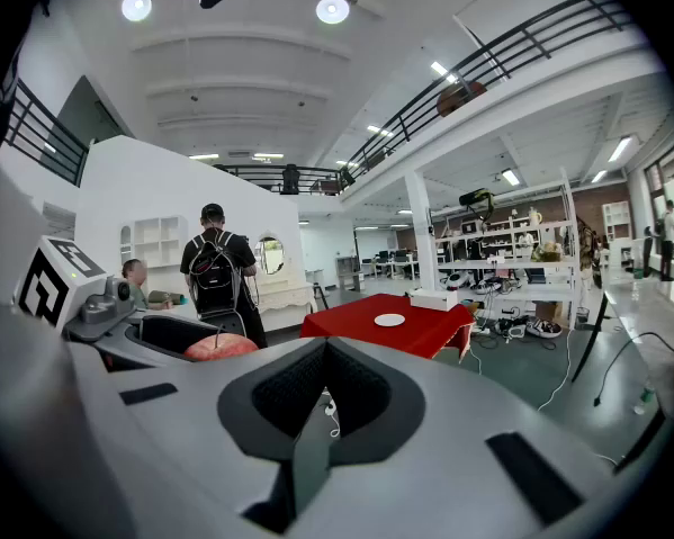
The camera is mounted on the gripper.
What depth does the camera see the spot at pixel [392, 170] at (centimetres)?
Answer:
I'd say 282.6 cm.
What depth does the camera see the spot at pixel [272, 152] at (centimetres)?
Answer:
I'd say 580.1 cm.
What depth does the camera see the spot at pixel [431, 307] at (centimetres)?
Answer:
I'd say 89.5 cm.
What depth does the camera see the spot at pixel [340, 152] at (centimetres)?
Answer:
I'd say 643.2 cm.
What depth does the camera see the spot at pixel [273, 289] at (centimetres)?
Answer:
I'd say 236.3 cm.
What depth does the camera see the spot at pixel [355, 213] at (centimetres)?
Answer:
I'd say 545.1 cm.
